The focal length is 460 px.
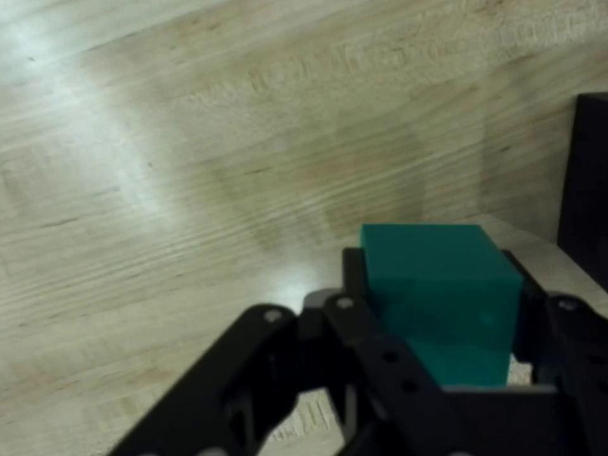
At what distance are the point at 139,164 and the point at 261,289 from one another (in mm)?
76

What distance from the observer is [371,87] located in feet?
0.599

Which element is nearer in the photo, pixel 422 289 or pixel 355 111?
pixel 422 289

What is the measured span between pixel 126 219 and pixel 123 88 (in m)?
0.056

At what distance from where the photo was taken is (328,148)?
19.3cm

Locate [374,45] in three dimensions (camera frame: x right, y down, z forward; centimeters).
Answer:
(2.7, -7.0, 17.7)

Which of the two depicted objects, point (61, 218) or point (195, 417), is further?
point (61, 218)

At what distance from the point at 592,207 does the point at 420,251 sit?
0.245 feet

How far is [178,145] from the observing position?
0.198 metres

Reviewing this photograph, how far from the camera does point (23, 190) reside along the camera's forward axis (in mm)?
211

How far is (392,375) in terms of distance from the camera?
0.088 m

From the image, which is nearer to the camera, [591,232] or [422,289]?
[422,289]

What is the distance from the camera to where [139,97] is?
0.629 feet

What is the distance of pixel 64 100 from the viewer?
0.195 m

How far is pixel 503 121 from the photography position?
18.3cm

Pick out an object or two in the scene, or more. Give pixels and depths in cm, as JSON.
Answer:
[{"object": "green cube", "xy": [449, 326], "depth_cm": 13.5}]

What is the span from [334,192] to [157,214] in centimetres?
7.8

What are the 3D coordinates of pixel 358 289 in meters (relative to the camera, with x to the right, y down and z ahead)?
(0.016, 0.018, 0.134)
